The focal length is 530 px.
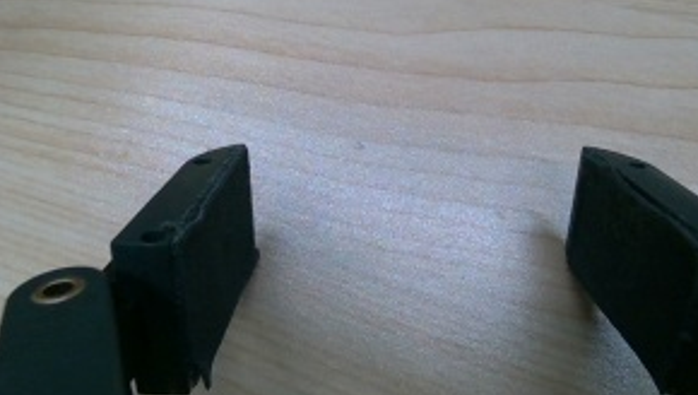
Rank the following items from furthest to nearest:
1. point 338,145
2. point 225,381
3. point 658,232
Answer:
point 338,145 → point 225,381 → point 658,232

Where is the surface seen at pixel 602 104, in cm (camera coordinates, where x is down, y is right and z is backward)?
(-2.2, 6.0, -11.9)

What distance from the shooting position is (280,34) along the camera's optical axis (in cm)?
13.2

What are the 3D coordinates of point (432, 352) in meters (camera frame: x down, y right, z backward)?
(0.028, 0.015, -0.097)

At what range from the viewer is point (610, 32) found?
12.9cm

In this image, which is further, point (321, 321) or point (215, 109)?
point (215, 109)

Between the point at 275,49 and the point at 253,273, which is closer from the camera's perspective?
the point at 253,273

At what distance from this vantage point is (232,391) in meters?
0.096

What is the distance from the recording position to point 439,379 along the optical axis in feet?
0.312

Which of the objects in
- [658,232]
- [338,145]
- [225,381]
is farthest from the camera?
[338,145]

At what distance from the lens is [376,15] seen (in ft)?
0.437

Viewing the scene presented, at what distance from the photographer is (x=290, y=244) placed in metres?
0.107

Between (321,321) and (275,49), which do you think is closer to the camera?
(321,321)

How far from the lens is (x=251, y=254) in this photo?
0.336ft

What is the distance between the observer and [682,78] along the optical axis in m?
0.122

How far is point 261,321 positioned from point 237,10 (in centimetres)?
8.1

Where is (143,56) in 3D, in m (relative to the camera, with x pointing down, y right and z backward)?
(-0.035, -0.051, -0.130)

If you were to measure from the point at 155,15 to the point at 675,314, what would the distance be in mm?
132

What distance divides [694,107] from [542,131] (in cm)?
3.8

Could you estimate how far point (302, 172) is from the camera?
0.375ft

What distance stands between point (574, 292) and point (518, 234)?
1.5cm

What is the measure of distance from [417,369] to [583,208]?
41mm

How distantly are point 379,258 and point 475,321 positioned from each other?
2.2cm
